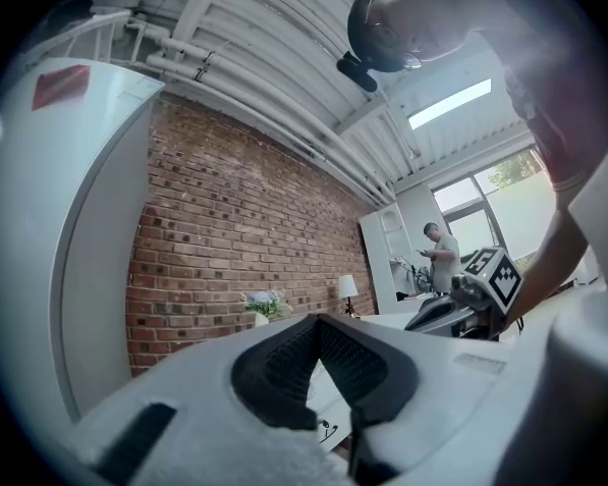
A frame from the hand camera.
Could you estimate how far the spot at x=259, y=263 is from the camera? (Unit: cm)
approx. 94.4 centimeters
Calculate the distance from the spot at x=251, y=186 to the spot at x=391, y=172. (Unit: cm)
approx. 265.1 centimeters
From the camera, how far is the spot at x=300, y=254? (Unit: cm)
approx. 120.2 centimeters
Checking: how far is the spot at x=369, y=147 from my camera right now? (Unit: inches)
approx. 77.2 inches
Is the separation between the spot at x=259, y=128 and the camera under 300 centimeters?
yes
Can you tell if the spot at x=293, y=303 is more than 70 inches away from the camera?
no
